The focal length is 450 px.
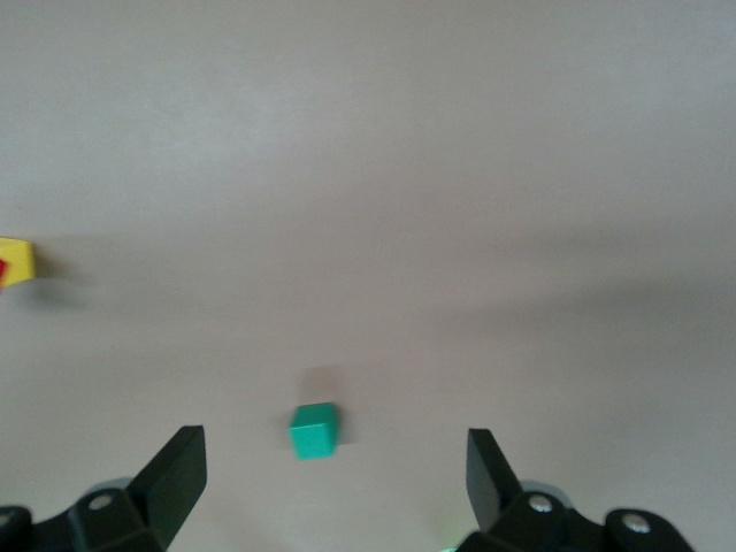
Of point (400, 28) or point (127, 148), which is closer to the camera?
point (400, 28)

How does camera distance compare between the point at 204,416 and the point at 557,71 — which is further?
the point at 204,416

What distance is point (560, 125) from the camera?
1.566 feet

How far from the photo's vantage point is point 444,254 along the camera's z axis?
20.75 inches

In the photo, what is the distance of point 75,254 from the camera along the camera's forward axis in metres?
0.56

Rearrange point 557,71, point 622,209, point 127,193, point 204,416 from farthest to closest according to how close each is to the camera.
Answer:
1. point 204,416
2. point 127,193
3. point 622,209
4. point 557,71

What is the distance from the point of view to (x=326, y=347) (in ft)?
1.88

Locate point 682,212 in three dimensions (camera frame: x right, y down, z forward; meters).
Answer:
(0.348, -0.073, 0.492)

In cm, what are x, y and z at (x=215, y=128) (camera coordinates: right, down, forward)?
(-17.7, -17.1, 50.6)

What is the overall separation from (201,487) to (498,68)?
47.2 centimetres

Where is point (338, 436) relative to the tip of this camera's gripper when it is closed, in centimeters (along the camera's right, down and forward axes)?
(-3.3, 15.7, 44.2)

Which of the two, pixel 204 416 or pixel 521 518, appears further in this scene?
pixel 204 416

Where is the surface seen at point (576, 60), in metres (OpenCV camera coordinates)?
(0.214, -0.226, 0.458)

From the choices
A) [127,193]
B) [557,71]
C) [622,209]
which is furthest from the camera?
[127,193]

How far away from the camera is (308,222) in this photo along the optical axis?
52.8 cm

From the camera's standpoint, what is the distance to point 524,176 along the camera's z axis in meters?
0.49

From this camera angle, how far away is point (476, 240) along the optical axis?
0.52 metres

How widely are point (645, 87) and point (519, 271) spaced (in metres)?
0.23

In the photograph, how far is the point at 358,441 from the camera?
23.94 inches

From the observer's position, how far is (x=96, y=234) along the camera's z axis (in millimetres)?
552

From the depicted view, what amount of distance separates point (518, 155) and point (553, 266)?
135 millimetres

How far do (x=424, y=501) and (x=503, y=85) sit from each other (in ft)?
1.80

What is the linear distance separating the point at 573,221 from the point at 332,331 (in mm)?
314

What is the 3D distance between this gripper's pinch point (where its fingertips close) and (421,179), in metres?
0.39

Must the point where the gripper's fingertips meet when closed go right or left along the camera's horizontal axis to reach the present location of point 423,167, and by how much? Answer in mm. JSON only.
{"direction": "right", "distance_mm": 70}

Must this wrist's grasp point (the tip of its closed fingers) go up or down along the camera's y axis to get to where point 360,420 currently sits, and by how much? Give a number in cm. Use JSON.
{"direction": "down", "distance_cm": 13.2}

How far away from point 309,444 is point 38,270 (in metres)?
0.42
